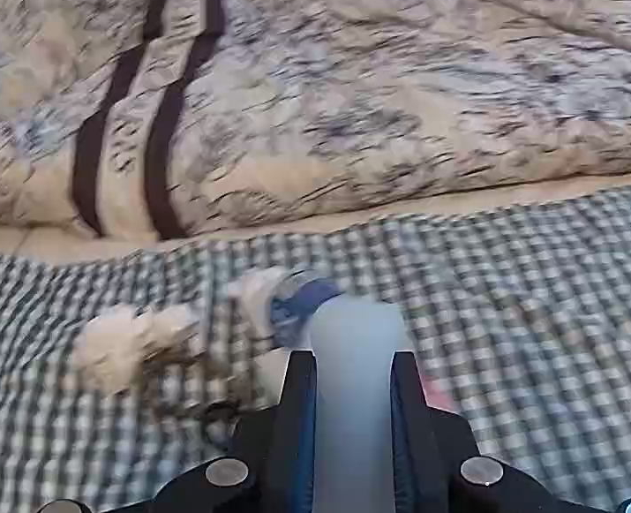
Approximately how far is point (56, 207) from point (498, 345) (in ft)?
1.553

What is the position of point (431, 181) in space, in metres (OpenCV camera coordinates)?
(0.115, -0.075, 0.533)

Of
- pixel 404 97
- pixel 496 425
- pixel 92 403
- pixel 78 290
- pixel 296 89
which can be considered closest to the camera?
pixel 496 425

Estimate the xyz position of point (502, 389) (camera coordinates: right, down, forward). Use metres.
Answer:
(0.132, 0.096, 0.364)

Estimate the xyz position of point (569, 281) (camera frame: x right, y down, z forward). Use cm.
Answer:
(21.7, 2.3, 43.0)

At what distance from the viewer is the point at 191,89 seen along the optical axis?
0.632 meters

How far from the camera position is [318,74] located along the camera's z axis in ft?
2.154

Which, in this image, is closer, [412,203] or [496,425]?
[496,425]

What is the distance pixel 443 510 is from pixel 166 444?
33.5 cm

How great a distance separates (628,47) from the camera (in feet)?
1.938

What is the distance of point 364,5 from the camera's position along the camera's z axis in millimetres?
726

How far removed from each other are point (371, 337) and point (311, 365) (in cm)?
1.5

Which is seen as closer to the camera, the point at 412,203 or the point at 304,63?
the point at 412,203

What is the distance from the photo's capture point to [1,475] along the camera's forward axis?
0.339 meters

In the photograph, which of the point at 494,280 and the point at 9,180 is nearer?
the point at 494,280

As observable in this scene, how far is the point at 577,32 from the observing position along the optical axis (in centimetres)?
63.7

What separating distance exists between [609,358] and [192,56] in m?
0.614

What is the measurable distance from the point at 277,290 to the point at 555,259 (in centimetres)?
24.9

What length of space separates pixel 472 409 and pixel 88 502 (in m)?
0.274

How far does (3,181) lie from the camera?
1.784 ft

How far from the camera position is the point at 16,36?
2.218 feet

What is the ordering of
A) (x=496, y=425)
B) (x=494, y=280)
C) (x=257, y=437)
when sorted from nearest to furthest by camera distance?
(x=257, y=437)
(x=496, y=425)
(x=494, y=280)

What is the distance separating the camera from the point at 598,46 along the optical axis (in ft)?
1.944
